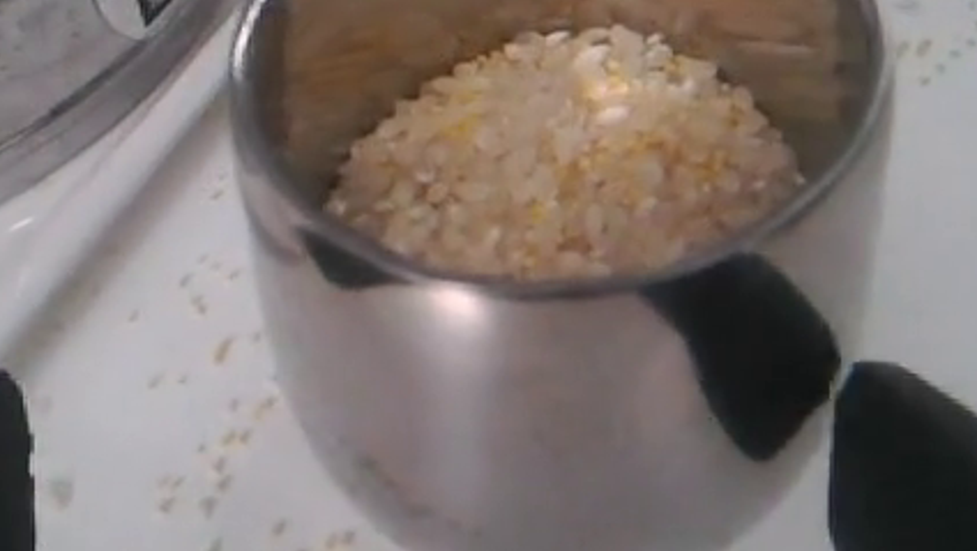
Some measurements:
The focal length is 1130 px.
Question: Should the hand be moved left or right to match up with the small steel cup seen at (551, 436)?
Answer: right

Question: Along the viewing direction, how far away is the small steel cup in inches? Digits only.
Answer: 4.4

